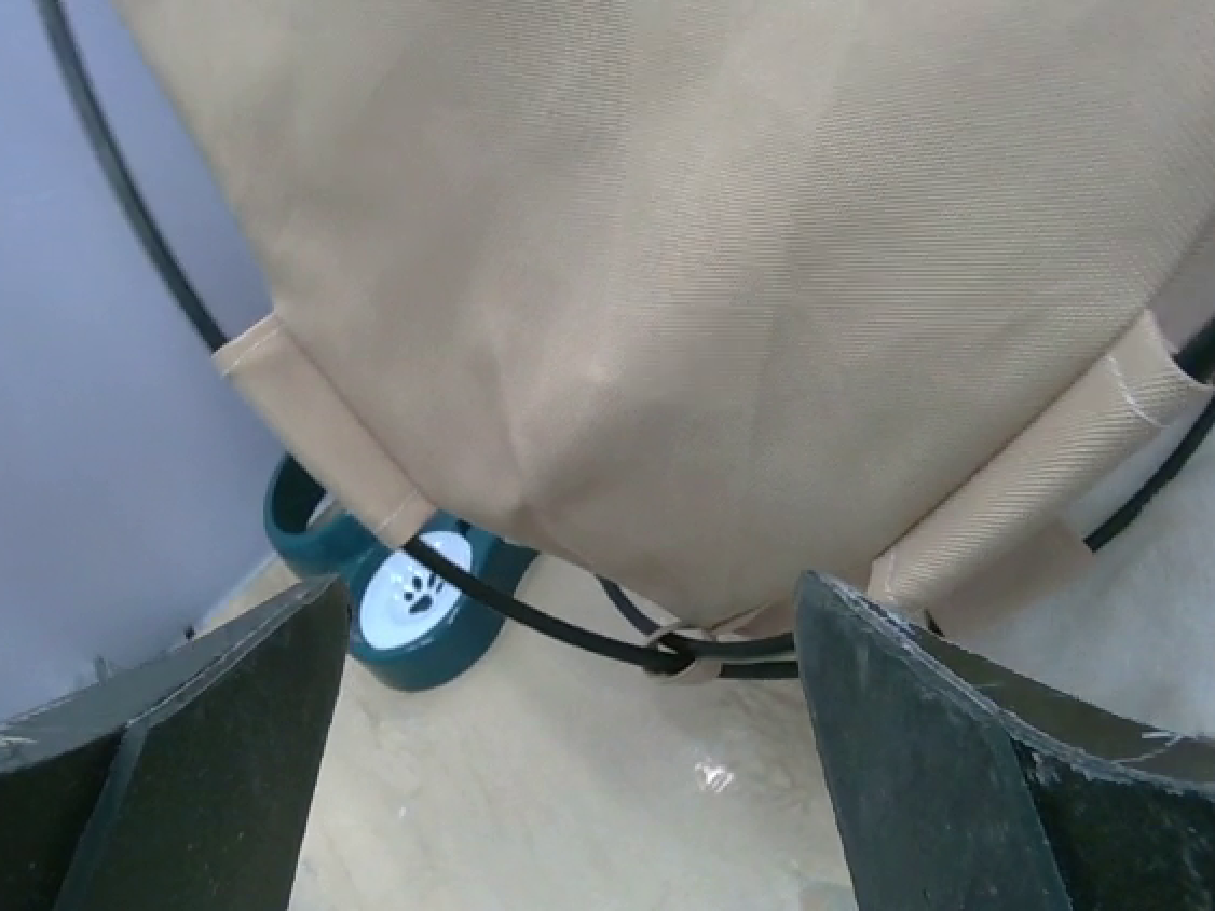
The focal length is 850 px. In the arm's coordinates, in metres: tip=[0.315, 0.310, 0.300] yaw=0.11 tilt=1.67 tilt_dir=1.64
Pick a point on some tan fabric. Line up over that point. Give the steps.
Tan fabric: pixel (678, 273)
Going straight down, the gripper lands: below the picture
Offset right in the picture ≈ 0.032 m
Offset up in the picture ≈ 0.067 m
Picture right, in the arm's axes = (cos(yaw), sin(yaw)) = (cos(0.11), sin(0.11)) = (0.994, 0.110)
Picture up, in the arm's axes = (-sin(yaw), cos(yaw)) = (-0.110, 0.994)
Move = offset right · picture right + offset up · picture up = 0.032 · (0.994, 0.110) + 0.067 · (-0.110, 0.994) = (0.024, 0.070) m
Goal = tip + move = (0.315, 0.310) + (0.024, 0.070) = (0.339, 0.380) m
Length of the move = √(0.024² + 0.070²) = 0.074 m
Lined up to begin with (within 0.02 m)? 0.074 ≥ 0.02, so no
